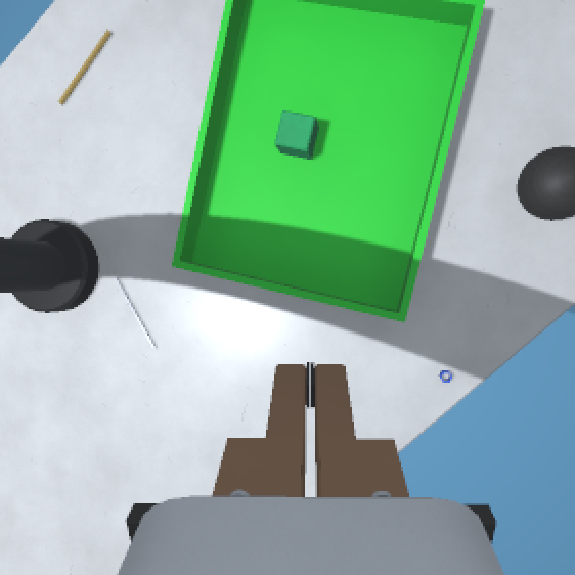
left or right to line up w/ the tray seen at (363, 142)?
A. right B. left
A. right
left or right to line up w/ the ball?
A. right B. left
A. right
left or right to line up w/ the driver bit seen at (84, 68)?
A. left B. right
A. left
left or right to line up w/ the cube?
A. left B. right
A. left
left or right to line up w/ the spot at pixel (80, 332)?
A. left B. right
A. left
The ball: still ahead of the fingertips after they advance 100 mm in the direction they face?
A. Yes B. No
A. Yes
